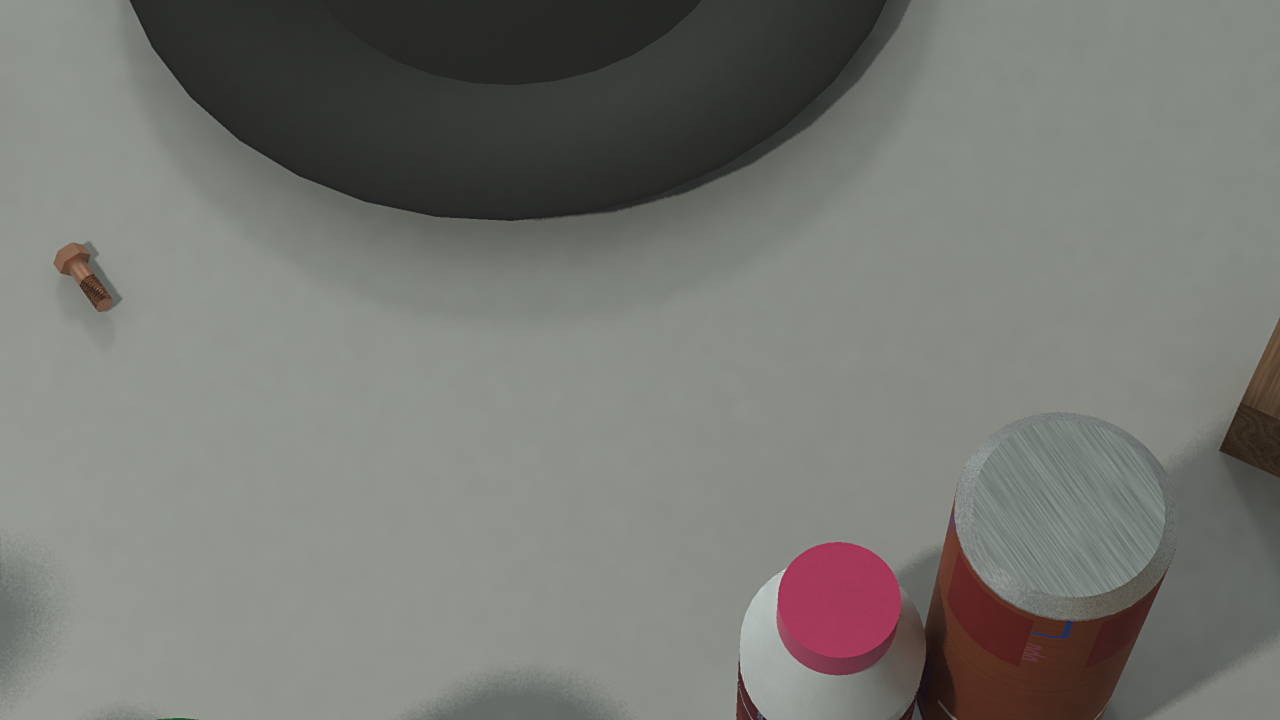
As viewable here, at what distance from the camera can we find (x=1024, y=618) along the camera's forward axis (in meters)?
0.622

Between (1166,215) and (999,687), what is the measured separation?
20.3 cm

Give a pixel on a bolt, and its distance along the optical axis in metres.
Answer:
(82, 274), 0.798 metres

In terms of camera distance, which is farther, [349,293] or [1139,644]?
[349,293]

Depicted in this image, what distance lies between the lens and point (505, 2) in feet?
2.763

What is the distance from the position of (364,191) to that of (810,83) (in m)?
0.140

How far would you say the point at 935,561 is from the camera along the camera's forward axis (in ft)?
2.499

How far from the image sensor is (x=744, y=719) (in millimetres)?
702

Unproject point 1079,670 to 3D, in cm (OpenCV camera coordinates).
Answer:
(10.8, 7.6, 65.0)

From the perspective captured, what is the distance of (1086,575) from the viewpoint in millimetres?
616

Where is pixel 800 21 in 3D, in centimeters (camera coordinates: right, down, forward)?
(5.0, -10.6, 82.7)

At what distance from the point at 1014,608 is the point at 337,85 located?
1.010 ft

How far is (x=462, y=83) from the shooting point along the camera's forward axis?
32.64 inches

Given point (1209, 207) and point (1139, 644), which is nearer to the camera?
point (1139, 644)

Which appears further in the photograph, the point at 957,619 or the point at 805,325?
the point at 805,325

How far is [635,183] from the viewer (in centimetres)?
80.0

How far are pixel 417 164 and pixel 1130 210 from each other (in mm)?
218

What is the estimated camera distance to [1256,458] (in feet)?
2.519
